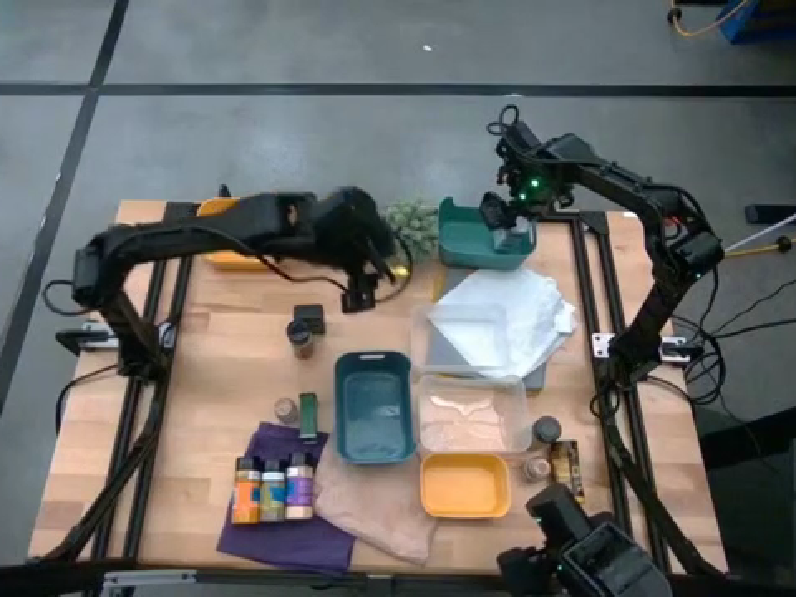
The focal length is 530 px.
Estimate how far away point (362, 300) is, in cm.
76.2
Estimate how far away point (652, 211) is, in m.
0.719
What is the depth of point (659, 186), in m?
0.733
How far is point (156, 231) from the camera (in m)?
0.651
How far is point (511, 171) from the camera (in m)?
0.994
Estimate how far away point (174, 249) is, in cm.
65.3
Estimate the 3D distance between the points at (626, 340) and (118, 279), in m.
0.804
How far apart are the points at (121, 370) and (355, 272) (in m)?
0.476
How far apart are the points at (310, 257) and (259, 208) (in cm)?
10.0
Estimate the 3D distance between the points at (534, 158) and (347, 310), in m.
0.395
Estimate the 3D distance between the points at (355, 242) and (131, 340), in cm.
42.5
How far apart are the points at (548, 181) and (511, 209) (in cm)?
12.1
